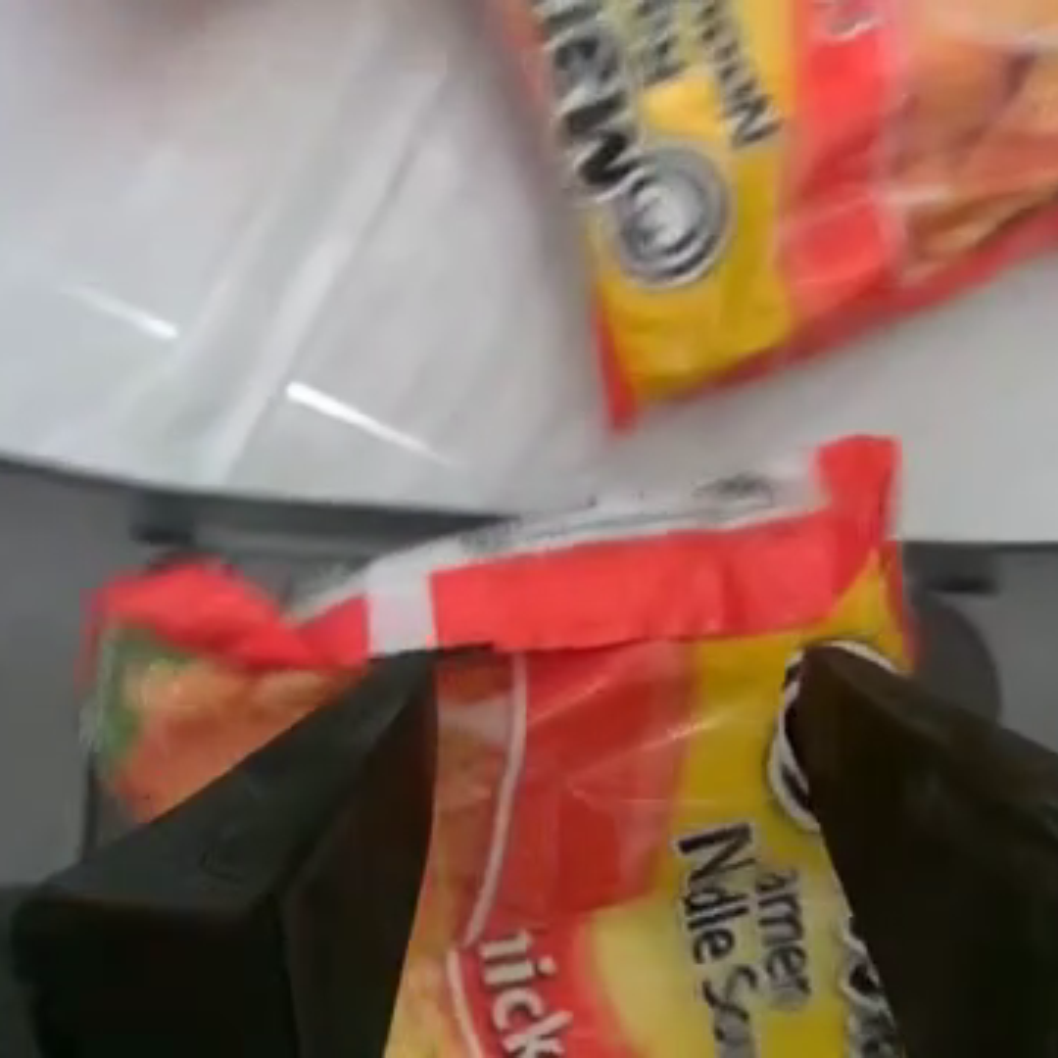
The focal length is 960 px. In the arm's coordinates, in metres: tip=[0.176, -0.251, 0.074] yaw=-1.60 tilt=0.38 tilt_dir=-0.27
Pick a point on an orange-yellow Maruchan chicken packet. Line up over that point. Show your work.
Orange-yellow Maruchan chicken packet: pixel (830, 151)
Going straight down, the gripper lands at: (622, 703)
Gap right in the picture ≈ 0.046 m
Gap up in the picture ≈ 0.087 m
Picture right, in the arm's axes = (cos(yaw), sin(yaw)) = (cos(-1.60), sin(-1.60)) = (-0.029, -1.000)
Picture up, in the arm's axes = (-sin(yaw), cos(yaw)) = (1.000, -0.029)
Move = gap right × picture right + gap up × picture up = 0.046 × (-0.029, -1.000) + 0.087 × (1.000, -0.029) = (0.086, -0.049) m
Target = tip + move = (0.176, -0.251) + (0.086, -0.049) = (0.262, -0.300) m
Distance to move = √(0.086² + (-0.049)²) = 0.099 m
Lined up before the move (within 0.02 m)? 0.099 ≥ 0.02, so no
